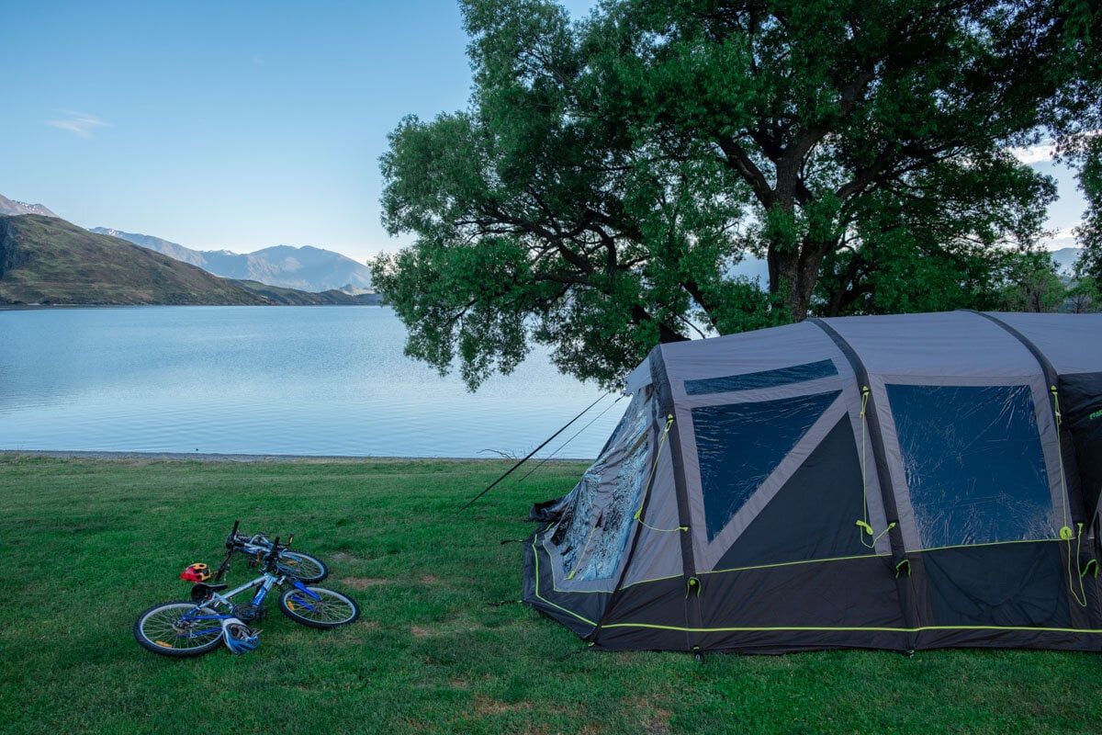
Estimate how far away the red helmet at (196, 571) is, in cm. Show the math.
Edge pixels: (179, 578), (212, 572)
Real size: about 28.2 cm
Size in the image = sqrt((212 - 179)^2 + (578 - 572)^2) = 34 px
Focal length: about 690 px
Distance from the camera = focal length * real size / size in the image = 690 * 28.2 / 34 = 572.3 cm
